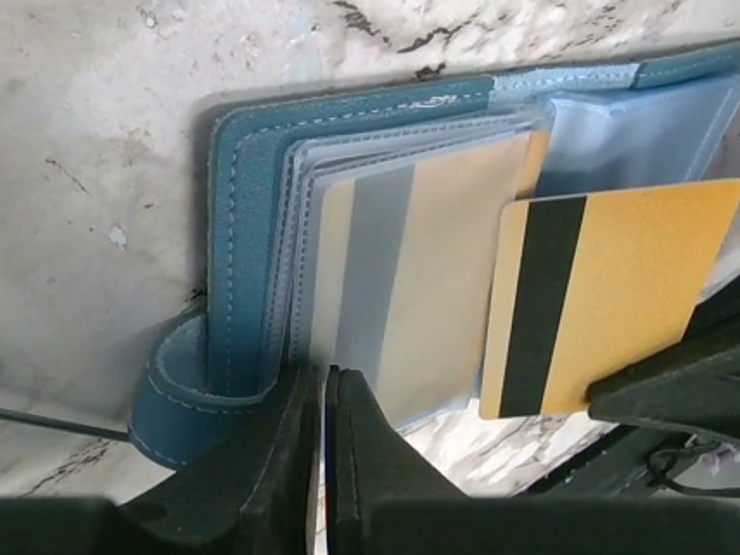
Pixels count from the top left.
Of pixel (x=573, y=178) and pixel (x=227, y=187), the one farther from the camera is pixel (x=573, y=178).
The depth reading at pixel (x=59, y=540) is 31 millimetres.
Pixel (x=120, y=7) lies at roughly 90 millimetres from the camera.
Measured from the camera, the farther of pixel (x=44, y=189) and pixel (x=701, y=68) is pixel (x=701, y=68).
